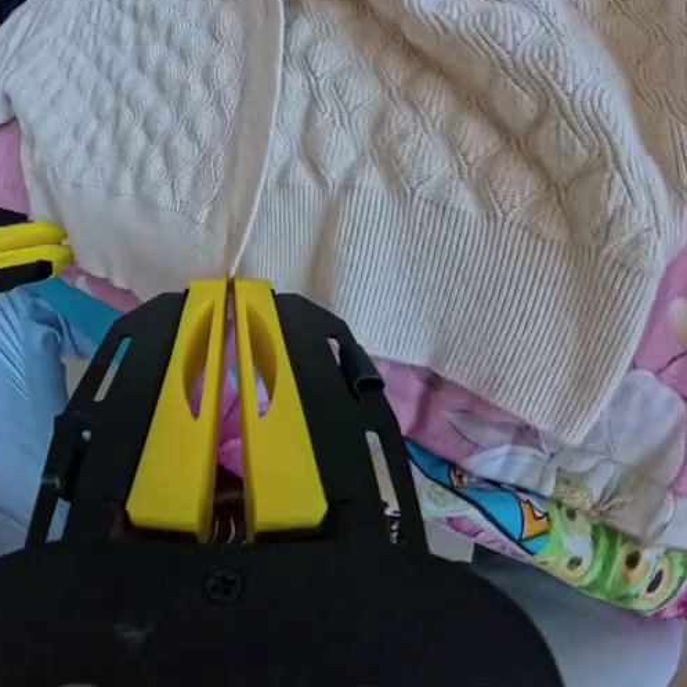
Q1. Say which is nearer to the lens: the surface at (90,455) or the surface at (318,28).
A1. surface at (90,455)

Q2. Tell me how far into the scene the surface at (517,484) sits, measured from the camera. Give it in m. Round it. Just the number.
A2. 0.17

Q3. Would you say the surface at (284,71) or the surface at (61,226) is farther from the camera?
A3. surface at (61,226)

